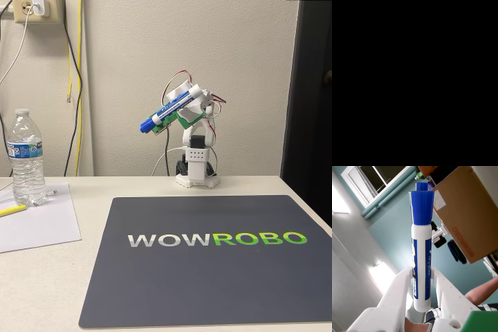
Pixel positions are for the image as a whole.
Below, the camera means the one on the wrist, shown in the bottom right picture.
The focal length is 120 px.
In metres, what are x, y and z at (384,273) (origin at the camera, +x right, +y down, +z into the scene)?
(-0.753, 0.613, 2.971)

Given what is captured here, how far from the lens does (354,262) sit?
2490 mm

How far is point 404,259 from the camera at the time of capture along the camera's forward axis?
11.337 feet

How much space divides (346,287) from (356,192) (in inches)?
103.63

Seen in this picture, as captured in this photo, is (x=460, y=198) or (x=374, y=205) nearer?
(x=460, y=198)

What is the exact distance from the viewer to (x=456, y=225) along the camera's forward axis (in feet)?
1.846

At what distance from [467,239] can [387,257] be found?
3019mm

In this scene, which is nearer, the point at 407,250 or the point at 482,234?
the point at 482,234

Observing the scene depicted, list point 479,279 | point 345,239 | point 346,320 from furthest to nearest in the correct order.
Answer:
point 479,279 → point 345,239 → point 346,320

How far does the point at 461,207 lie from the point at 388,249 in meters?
3.088

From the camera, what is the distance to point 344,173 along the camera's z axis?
11.174 ft

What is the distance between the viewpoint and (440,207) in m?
0.557

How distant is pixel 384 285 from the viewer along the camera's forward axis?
281.9 cm

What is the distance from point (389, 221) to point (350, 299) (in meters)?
2.069

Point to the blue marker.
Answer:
(421, 252)

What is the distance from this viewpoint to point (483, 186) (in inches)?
19.58

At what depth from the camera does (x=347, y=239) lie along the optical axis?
263.3cm

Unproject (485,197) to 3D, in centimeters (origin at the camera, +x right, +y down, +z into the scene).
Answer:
(30.0, -22.3, 50.3)
